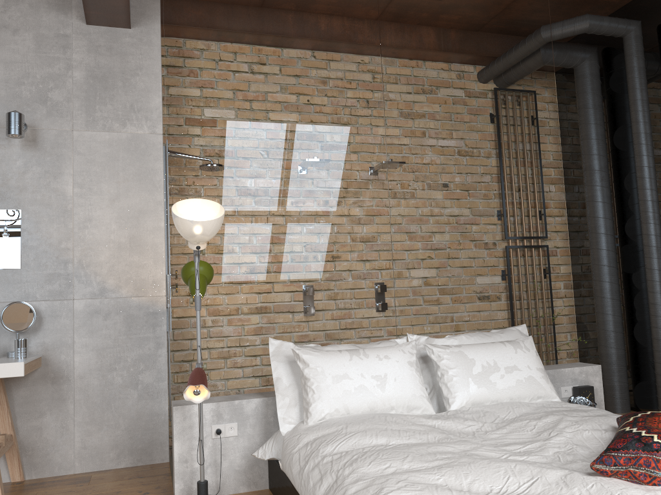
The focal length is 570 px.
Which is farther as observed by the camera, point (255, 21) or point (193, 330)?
point (255, 21)

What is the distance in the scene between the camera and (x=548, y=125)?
167 inches

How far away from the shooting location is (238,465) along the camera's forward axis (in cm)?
312

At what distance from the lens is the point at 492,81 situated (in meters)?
4.12

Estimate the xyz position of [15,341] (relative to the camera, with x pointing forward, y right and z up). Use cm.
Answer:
(334, -184, -55)

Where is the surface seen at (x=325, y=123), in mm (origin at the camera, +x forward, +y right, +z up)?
(3699, -35, 803)

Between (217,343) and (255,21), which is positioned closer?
(217,343)

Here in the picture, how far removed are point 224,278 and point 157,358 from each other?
0.89 m

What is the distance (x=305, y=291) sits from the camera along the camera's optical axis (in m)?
3.55

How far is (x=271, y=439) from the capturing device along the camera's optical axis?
3012 millimetres

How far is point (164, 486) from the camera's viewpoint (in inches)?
129

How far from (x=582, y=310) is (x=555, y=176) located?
171 cm

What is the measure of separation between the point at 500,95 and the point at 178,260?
8.36ft

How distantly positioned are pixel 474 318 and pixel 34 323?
287 centimetres

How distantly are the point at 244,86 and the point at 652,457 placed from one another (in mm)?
2875

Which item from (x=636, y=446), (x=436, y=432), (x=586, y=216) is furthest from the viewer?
(x=586, y=216)

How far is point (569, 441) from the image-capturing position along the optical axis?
2.37m

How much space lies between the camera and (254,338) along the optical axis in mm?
3423

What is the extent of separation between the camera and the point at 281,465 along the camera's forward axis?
9.06 ft

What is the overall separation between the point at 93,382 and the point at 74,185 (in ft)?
4.28

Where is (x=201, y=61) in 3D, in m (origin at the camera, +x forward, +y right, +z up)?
(3.50, -0.79, 1.14)

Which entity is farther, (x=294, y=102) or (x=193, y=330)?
(x=294, y=102)

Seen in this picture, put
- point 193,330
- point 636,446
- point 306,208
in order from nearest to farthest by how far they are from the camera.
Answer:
1. point 636,446
2. point 193,330
3. point 306,208
